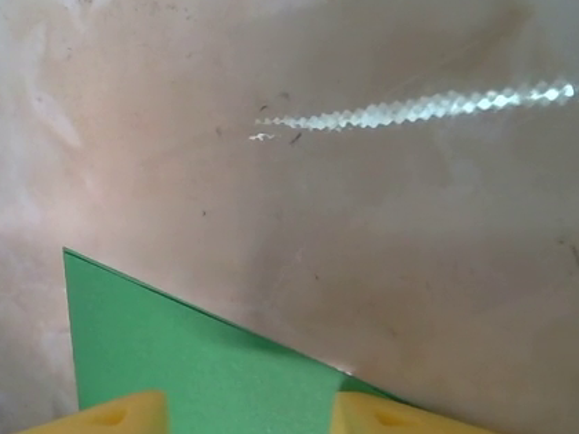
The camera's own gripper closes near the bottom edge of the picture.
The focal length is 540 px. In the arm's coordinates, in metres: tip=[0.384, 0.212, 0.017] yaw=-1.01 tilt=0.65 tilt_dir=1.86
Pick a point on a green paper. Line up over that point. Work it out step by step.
Green paper: pixel (222, 386)
Spot straight below the gripper: (270, 401)
Offset right in the picture ≈ -0.011 m
Offset up in the picture ≈ -0.001 m
Picture right, in the arm's axes = (cos(yaw), sin(yaw)) = (cos(-1.01), sin(-1.01)) = (0.532, -0.847)
Picture up, in the arm's axes = (-sin(yaw), cos(yaw)) = (0.847, 0.532)
Move = offset right × picture right + offset up × picture up = -0.011 × (0.532, -0.847) + (-0.001) × (0.847, 0.532) = (-0.007, 0.009) m
Goal = tip + move = (0.384, 0.212) + (-0.007, 0.009) = (0.377, 0.221) m
Distance to move = √((-0.007)² + 0.009²) = 0.011 m
Lined up to begin with (within 0.02 m)? 0.011 < 0.02, so yes
